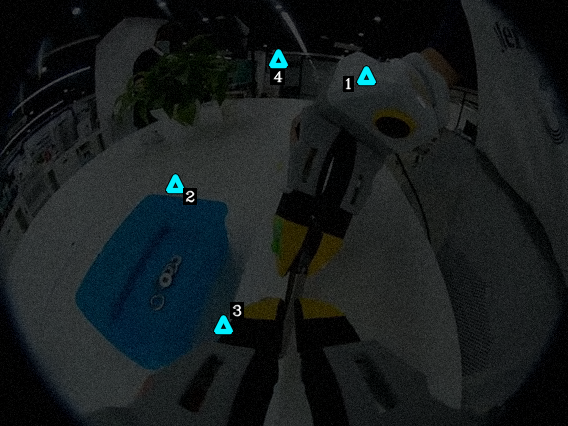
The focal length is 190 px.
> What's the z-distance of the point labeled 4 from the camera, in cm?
459.3 cm from the camera.
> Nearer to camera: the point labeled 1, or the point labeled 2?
Looks like the point labeled 1.
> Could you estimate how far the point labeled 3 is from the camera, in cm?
Maybe 13.7 cm.
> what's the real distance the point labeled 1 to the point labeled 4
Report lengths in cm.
Straight line: 675.5 cm.
